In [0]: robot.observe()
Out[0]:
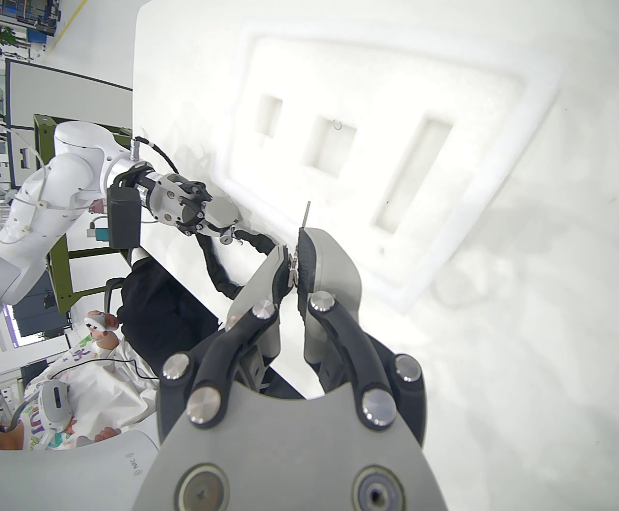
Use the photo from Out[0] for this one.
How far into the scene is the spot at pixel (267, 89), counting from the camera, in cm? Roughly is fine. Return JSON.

{"estimate_cm": 26}

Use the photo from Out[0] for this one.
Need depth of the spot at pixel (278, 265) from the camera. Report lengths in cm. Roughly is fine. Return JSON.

{"estimate_cm": 11}

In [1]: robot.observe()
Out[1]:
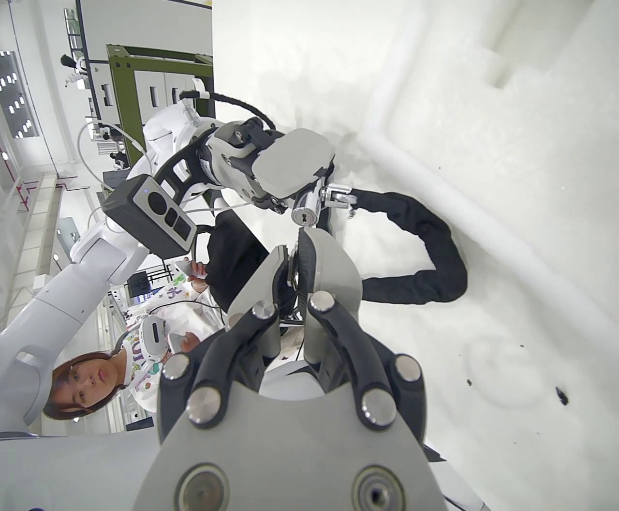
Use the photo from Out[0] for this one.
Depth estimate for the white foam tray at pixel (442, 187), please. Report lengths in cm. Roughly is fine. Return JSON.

{"estimate_cm": 17}

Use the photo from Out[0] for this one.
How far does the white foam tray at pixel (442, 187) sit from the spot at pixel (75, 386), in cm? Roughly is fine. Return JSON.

{"estimate_cm": 112}

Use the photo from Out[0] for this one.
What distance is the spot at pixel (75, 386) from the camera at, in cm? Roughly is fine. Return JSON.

{"estimate_cm": 69}

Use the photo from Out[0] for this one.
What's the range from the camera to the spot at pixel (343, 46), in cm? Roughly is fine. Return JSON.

{"estimate_cm": 20}

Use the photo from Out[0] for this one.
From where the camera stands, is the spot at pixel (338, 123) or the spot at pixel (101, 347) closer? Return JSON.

{"estimate": "spot at pixel (338, 123)"}

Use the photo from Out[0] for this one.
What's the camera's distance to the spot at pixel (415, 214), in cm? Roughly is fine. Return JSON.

{"estimate_cm": 19}

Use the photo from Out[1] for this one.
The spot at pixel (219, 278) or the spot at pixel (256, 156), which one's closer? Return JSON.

{"estimate": "spot at pixel (256, 156)"}

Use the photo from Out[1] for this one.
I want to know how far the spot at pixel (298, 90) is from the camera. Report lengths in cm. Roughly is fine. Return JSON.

{"estimate_cm": 29}

